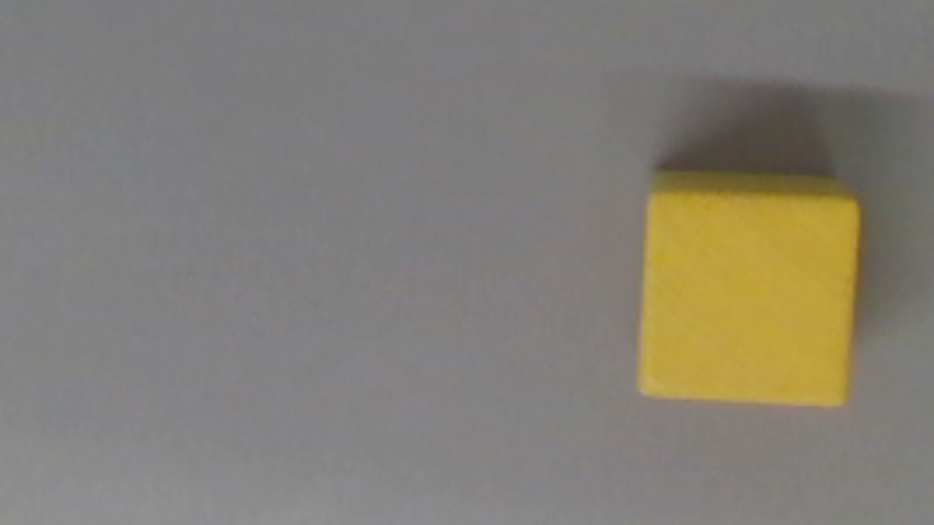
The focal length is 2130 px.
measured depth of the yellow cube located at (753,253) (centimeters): 44
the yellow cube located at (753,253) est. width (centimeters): 4
